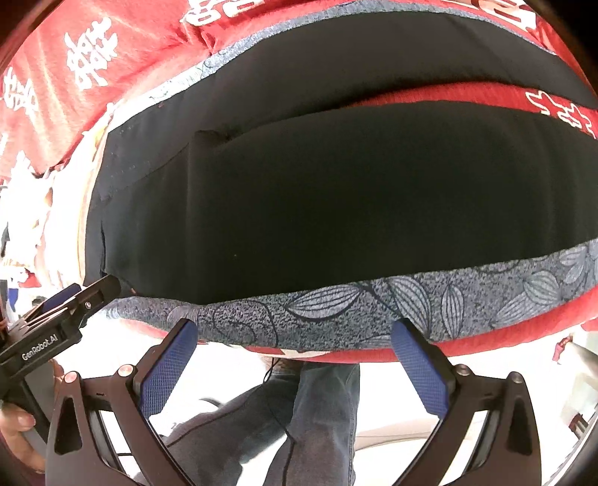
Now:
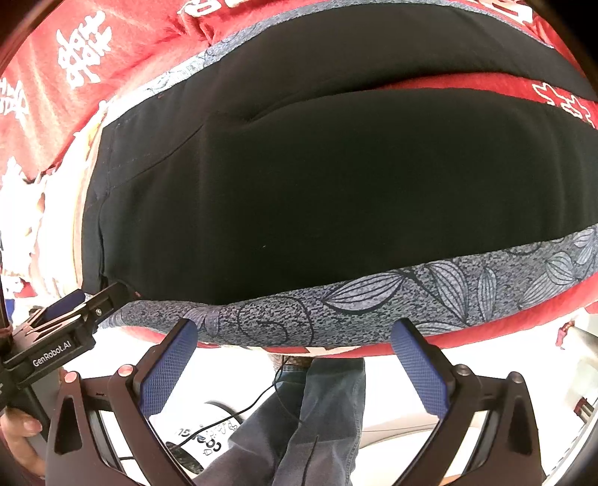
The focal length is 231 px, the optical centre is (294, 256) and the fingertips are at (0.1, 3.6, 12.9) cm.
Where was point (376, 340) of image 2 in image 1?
[337, 347]
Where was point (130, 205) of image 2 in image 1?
[130, 209]
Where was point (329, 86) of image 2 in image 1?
[308, 103]
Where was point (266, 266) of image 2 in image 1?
[240, 273]
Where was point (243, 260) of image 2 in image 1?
[221, 267]
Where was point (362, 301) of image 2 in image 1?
[320, 310]
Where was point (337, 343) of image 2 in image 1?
[301, 347]
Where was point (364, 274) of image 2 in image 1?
[326, 284]
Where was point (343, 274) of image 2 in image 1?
[307, 284]
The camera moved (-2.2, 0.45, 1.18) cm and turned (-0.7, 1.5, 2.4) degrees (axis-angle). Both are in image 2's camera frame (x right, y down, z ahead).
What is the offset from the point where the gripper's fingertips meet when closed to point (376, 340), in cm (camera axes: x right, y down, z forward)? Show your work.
In image 1: (337, 347)
Lens distortion: too large to triangulate
Estimated depth ≈ 11.9 cm
Right of the camera ≈ 4.7 cm
Down from the camera ≈ 4.8 cm
Offset = (right, down, depth) - fingertips = (4.7, 4.8, 11.9) - (0.1, 3.6, 12.9) = (4.6, 1.2, -1.0) cm
Between the fingers? maybe
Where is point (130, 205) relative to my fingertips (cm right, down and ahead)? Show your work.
In image 1: (130, 209)
Lens distortion: too large to triangulate
Estimated depth ≈ 17.9 cm
Right of the camera ≈ -16.0 cm
Down from the camera ≈ -4.9 cm
Offset = (right, down, depth) - fingertips = (-16.0, -4.9, 17.9) - (0.1, 3.6, 12.9) = (-16.1, -8.5, 5.0) cm
Between the fingers? no
